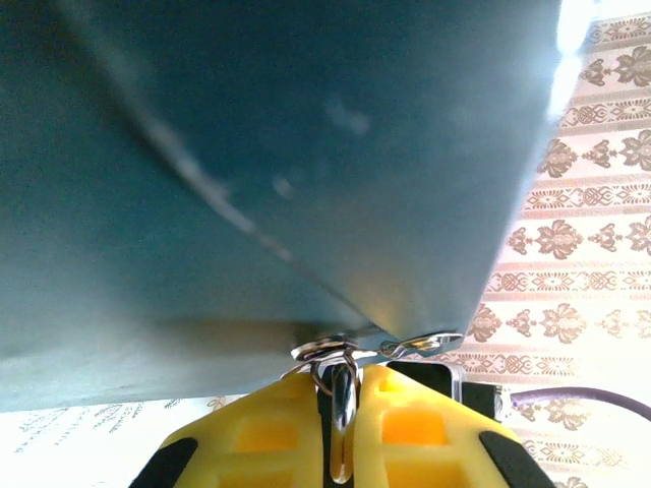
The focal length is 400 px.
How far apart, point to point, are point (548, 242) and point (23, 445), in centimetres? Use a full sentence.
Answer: From point (548, 242) to point (23, 445) it is 73.4 cm.
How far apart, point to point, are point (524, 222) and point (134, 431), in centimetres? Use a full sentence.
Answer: From point (524, 222) to point (134, 431) it is 69.5 cm.
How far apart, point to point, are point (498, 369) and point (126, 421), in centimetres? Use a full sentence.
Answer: From point (498, 369) to point (126, 421) it is 67.7 cm.
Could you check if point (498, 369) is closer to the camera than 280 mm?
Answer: no
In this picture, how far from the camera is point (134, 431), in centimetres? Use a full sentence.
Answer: Measured from the camera, point (134, 431) is 13.3 cm away.
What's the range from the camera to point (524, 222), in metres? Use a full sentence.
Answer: In this image, the depth of point (524, 222) is roughly 0.687 m.
